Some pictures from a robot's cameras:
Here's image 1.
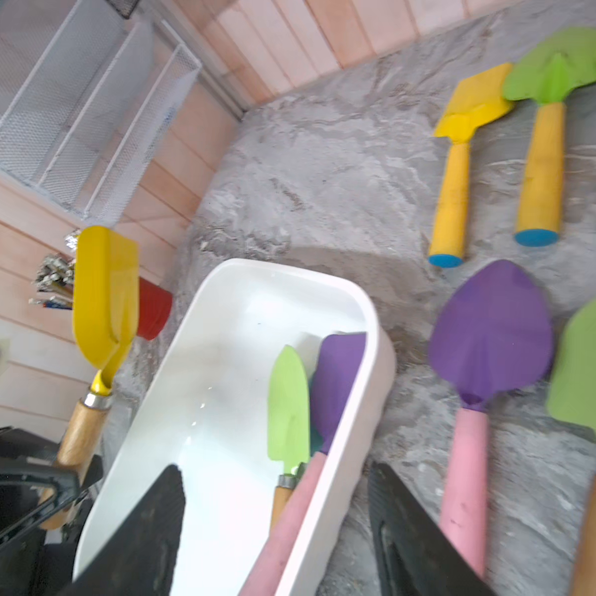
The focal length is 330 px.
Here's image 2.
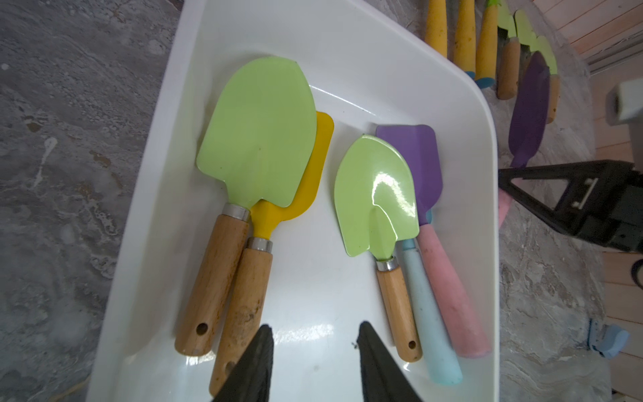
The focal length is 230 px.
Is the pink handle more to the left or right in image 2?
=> right
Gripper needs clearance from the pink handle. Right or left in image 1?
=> left
